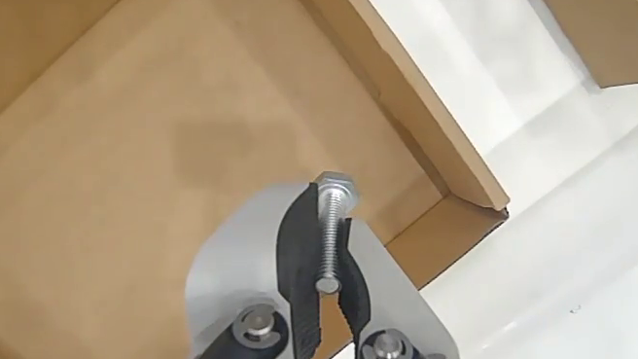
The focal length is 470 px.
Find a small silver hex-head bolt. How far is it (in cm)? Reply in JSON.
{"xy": [337, 186], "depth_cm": 13.6}
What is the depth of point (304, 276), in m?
0.12
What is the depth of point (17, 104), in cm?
25.7
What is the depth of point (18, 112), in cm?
25.8
